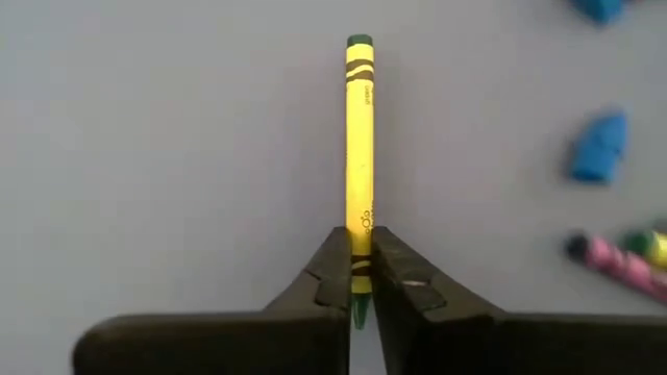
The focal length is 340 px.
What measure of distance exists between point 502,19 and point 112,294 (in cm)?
16.8

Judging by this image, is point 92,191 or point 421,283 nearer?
point 421,283

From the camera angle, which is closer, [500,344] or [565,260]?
[500,344]

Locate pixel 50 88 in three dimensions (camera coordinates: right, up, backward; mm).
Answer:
(-107, 37, -128)

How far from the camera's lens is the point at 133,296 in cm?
11.9

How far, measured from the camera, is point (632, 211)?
0.357 ft

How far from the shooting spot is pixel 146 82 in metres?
0.13

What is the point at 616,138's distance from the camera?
0.10 meters

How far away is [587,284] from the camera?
10.8 centimetres

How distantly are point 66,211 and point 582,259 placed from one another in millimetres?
178

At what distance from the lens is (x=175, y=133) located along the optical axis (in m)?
0.12

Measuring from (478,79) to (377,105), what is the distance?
0.04m

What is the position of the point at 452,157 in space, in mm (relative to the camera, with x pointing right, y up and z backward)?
(41, 9, -115)

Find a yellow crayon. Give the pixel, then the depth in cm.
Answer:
(360, 156), 10.0 cm

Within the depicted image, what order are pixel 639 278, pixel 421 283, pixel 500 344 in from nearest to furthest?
pixel 500 344 → pixel 421 283 → pixel 639 278

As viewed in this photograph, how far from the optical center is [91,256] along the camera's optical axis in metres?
0.12

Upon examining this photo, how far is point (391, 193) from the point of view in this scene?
0.378 feet

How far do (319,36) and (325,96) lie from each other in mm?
22
